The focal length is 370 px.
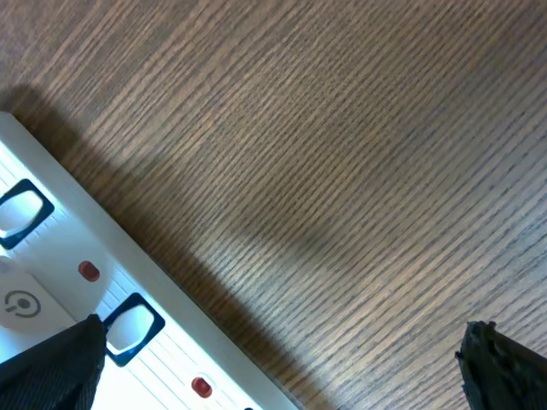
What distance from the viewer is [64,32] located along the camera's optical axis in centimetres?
14.2

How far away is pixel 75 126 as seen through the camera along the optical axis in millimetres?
145

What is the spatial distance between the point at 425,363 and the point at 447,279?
0.106ft

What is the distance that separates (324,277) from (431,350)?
0.152 feet

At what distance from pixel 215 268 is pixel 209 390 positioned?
4.2 cm

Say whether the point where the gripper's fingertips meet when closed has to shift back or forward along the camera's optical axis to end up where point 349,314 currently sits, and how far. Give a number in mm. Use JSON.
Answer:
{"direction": "forward", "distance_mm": 40}

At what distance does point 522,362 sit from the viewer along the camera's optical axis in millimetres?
70

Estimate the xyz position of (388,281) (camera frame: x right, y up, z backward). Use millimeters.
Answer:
(41, -28, -131)

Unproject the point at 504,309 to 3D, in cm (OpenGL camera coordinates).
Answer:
(8.0, -3.6, -12.5)

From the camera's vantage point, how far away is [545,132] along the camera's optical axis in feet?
0.385

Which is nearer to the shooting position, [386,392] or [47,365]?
[47,365]

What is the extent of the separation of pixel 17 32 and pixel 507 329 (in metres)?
0.213

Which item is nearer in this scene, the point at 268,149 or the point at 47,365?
the point at 47,365

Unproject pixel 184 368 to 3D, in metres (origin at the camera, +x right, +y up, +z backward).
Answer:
(-0.030, -0.055, -0.126)

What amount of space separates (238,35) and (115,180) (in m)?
0.072

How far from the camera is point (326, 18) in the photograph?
0.411 feet

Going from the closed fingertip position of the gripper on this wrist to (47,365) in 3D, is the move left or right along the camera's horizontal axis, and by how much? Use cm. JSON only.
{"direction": "left", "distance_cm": 4.7}

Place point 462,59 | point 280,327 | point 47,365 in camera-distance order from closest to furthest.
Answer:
point 47,365 → point 462,59 → point 280,327

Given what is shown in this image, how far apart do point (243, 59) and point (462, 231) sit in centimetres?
9.7

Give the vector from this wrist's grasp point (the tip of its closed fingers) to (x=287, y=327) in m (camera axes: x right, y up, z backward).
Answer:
(0.003, -0.012, -0.045)

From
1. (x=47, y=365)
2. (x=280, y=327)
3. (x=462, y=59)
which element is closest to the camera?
(x=47, y=365)

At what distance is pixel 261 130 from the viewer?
133 mm

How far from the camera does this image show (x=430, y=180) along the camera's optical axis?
125mm

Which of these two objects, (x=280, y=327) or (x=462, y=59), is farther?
(x=280, y=327)

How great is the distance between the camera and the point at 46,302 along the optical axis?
0.110m

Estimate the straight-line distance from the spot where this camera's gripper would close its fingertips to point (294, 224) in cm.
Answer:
4.9

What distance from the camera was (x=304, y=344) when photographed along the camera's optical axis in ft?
0.456
